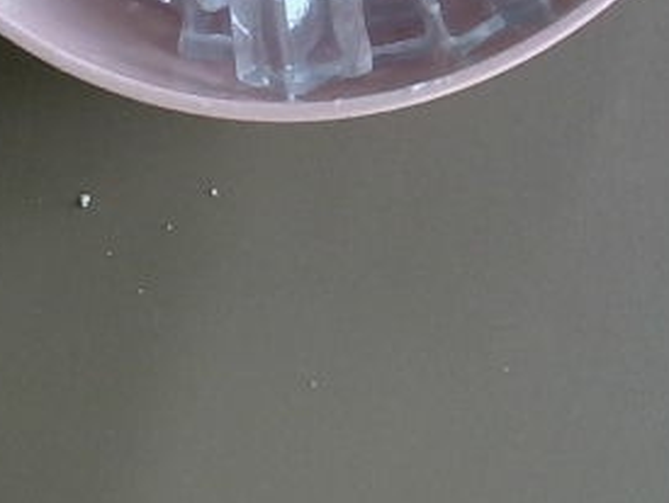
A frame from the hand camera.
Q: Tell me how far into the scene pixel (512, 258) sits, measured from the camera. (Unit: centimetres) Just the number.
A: 30.9
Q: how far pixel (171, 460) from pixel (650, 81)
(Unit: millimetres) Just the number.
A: 167
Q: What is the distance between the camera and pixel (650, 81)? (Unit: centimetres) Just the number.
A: 30.4
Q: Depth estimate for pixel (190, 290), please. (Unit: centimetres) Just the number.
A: 31.2
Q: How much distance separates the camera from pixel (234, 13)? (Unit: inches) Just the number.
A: 9.2
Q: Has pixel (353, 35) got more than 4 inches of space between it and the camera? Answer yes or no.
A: yes
